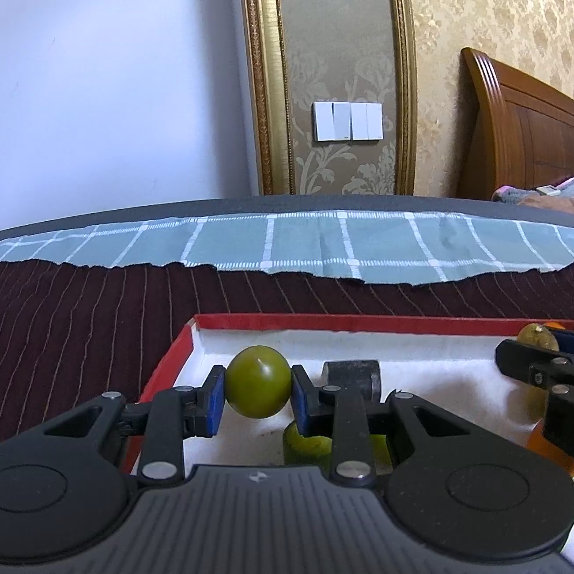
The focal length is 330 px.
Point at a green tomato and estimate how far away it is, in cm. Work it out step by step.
Position in the image: (256, 381)
Endpoints: (257, 345), (257, 418)
Size in pixels = 418 − 345 = 73 px
Actual size ≈ 3.2 cm
Depth = focal length × actual size / size in pixels = 330 × 3.2 / 73 = 14.5 cm
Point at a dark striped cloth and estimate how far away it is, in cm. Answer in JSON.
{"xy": [35, 337], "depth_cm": 25.8}
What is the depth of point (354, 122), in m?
0.65
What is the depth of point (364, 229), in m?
0.38
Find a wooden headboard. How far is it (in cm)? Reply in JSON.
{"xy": [524, 156], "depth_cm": 71.3}
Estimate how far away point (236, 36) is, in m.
0.57
